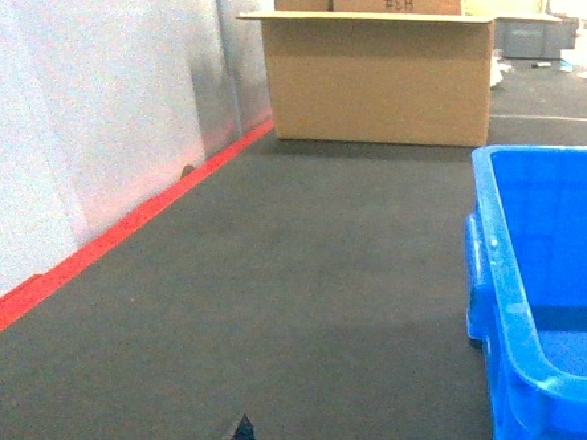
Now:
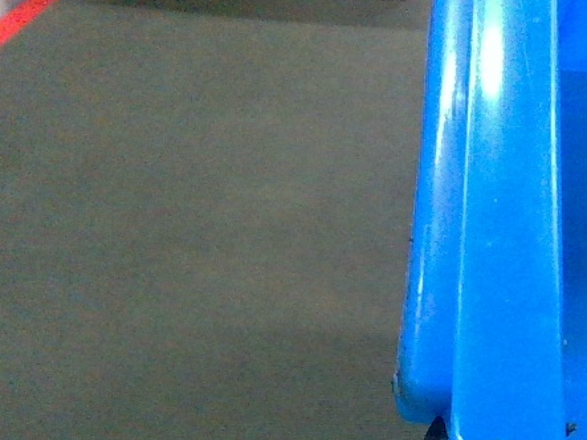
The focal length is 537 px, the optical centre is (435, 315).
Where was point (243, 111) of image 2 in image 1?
[376, 205]
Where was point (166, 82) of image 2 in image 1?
[318, 193]
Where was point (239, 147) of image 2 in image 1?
[377, 223]
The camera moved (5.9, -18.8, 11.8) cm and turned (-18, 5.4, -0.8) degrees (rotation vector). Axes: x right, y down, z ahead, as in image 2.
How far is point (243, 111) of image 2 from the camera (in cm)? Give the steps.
Same point in image 1: (376, 205)
Lens distortion: small
Corrected for the turn = (376, 205) rotated by (18, -5.4, 0.8) degrees = (316, 5)
Shift in y = 5 - 111 = -106 px
Pixels from centre = 5 - 315 = -310 px
Depth = (focal length · move down - pixels from centre · move ahead) / shift = (537 · (-18.8) - (-310) · 11.8) / (-106) = (-10095.6 - (-3658)) / (-106) = -6437.6 / (-106) = 60.7 cm
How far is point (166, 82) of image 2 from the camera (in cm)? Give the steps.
Same point in image 1: (318, 193)
Lens distortion: small
Corrected for the turn = (318, 193) rotated by (18, -5.4, 0.8) degrees = (246, -14)
Shift in y = -14 - 82 = -96 px
Pixels from centre = -14 - 315 = -329 px
Depth = (focal length · move down - pixels from centre · move ahead) / shift = (537 · (-18.8) - (-329) · 11.8) / (-96) = (-10095.6 - (-3882.2)) / (-96) = -6213.4 / (-96) = 64.7 cm
